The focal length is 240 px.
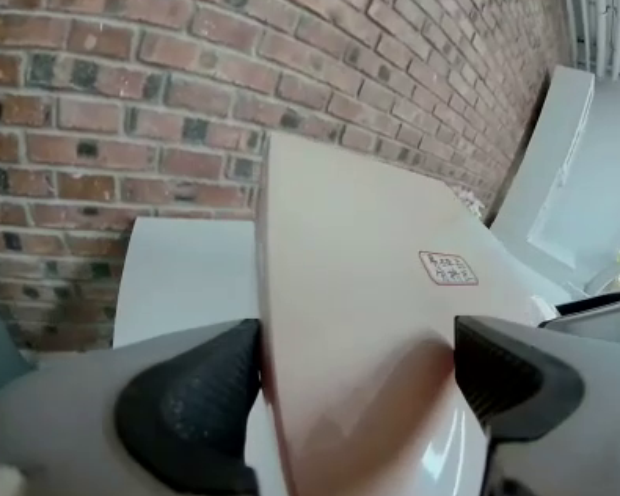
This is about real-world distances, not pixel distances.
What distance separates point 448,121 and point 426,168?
0.605 ft

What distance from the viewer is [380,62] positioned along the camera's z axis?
424mm

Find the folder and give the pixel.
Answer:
(371, 280)

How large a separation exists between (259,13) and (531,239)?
5.676 feet

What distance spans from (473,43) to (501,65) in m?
0.28

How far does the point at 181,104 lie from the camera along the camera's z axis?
13.20 inches

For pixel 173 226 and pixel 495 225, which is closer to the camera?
pixel 173 226

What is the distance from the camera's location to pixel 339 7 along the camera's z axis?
0.32m

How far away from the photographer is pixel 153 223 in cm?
41.0

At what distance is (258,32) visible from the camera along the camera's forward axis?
1.005 feet

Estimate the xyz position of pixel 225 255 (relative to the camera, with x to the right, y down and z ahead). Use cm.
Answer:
(-14.5, 1.4, 40.9)

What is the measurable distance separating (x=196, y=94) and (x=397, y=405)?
461mm

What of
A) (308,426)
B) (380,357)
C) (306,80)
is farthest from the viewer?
(306,80)

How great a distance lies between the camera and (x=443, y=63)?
488 mm

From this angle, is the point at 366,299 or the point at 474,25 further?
the point at 474,25

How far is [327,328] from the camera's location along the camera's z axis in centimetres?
9.5

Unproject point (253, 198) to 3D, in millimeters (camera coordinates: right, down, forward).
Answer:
(-122, -103, 500)

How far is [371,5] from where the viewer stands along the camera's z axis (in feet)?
1.08
